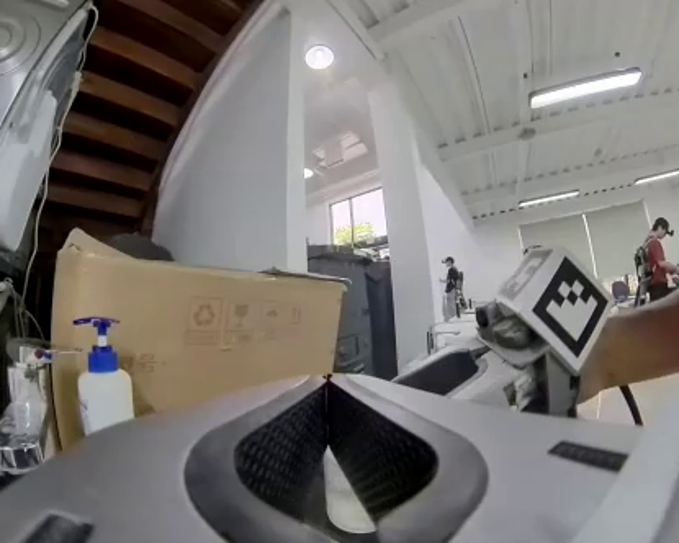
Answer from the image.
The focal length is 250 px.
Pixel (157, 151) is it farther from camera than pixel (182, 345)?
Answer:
yes
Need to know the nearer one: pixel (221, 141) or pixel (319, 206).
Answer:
pixel (221, 141)
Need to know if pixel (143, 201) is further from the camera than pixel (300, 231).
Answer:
yes
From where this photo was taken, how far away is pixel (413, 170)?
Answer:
1.46 meters
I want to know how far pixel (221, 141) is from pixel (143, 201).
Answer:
1.05 meters
